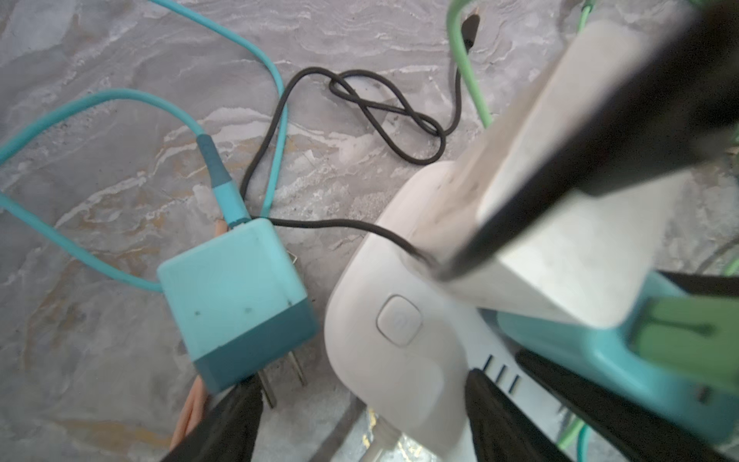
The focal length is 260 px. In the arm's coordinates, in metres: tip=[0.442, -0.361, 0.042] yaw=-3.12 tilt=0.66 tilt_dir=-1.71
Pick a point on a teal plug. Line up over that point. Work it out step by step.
Teal plug: at (234, 291)
Going straight down, the gripper lands at: (360, 385)
Offset right in the picture: about -0.043 m
Offset up in the picture: about 0.032 m
Picture right, in the arm's axes = (cos(yaw), sin(yaw)) = (cos(-3.12), sin(-3.12)) = (-1.000, -0.022)
Picture up, in the arm's axes = (-sin(yaw), cos(yaw)) = (0.022, -1.000)
Move = offset right * picture right + offset up * picture up = -0.043 * (-1.000, -0.022) + 0.032 * (0.022, -1.000) = (0.044, -0.031) m
New position = tip + move = (0.442, -0.361) + (0.044, -0.031) = (0.486, -0.392) m
Distance to move = sqrt(0.044^2 + (-0.031)^2) = 0.054 m
Lined up before moving (within 0.02 m)? 0.054 >= 0.02, so no
